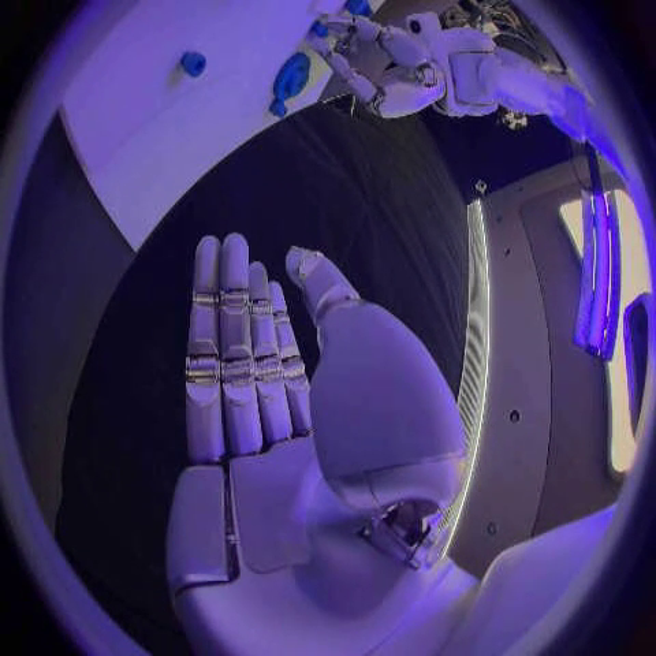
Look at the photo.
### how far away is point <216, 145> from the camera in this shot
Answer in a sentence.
From the lens, point <216, 145> is about 154 millimetres away.

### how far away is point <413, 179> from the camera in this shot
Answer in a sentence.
From the lens, point <413, 179> is about 1169 millimetres away.

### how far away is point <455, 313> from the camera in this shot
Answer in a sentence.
From the lens, point <455, 313> is about 1495 millimetres away.

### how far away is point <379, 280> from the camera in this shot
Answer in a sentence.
From the lens, point <379, 280> is about 840 millimetres away.

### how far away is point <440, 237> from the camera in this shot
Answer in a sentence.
From the lens, point <440, 237> is about 1387 millimetres away.

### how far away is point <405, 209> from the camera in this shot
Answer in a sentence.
From the lens, point <405, 209> is about 1038 millimetres away.

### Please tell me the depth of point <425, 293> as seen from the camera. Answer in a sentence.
In camera coordinates, point <425, 293> has a depth of 1120 millimetres.

